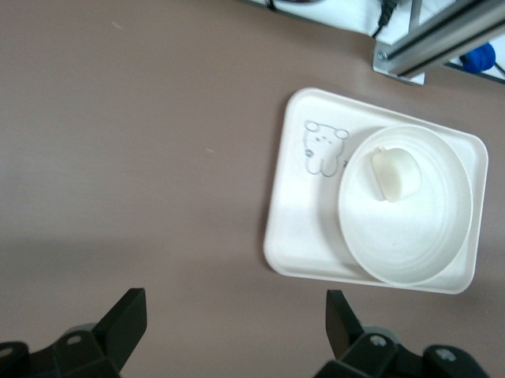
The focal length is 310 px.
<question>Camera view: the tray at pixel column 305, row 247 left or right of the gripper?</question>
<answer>Right, judging by the image.</answer>
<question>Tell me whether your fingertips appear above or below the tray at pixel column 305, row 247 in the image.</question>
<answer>The fingertips appear below the tray at pixel column 305, row 247 in the image.</answer>
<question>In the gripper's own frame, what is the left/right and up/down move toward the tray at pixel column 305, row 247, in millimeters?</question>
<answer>The in-plane displacement from the gripper axis to the tray at pixel column 305, row 247 amounts to 72 millimeters to the right and 23 millimeters down.</answer>
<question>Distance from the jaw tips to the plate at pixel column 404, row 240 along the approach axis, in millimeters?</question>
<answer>Something like 244 millimeters.</answer>
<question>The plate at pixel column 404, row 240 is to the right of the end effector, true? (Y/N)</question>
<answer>Y</answer>
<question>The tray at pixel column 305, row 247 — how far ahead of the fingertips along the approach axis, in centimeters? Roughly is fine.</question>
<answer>I'd say 21 centimeters.</answer>
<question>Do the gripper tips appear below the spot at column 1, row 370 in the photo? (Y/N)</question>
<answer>N.</answer>
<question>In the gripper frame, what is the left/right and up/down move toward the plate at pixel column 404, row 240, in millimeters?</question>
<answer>It's 211 millimeters to the right and 24 millimeters down.</answer>
